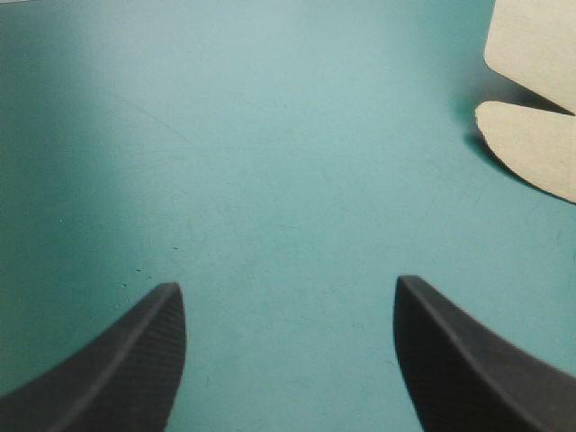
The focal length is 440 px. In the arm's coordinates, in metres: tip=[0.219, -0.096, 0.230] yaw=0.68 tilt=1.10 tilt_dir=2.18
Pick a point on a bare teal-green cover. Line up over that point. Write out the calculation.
Bare teal-green cover: at (288, 161)
Going straight down, the gripper lands: below the picture
Offset right in the picture ≈ 0.024 m
Offset up in the picture ≈ 0.225 m
Picture right, in the arm's axes = (cos(yaw), sin(yaw)) = (cos(0.68), sin(0.68)) = (0.778, 0.629)
Picture up, in the arm's axes = (-sin(yaw), cos(yaw)) = (-0.629, 0.778)
Move = offset right * picture right + offset up * picture up = 0.024 * (0.778, 0.629) + 0.225 * (-0.629, 0.778) = (-0.123, 0.190) m
Target = tip + move = (0.219, -0.096) + (-0.123, 0.190) = (0.096, 0.094) m
Length of the move = sqrt((-0.123)^2 + 0.190^2) = 0.226 m
Already lined up (within 0.02 m)? 0.226 >= 0.02, so no
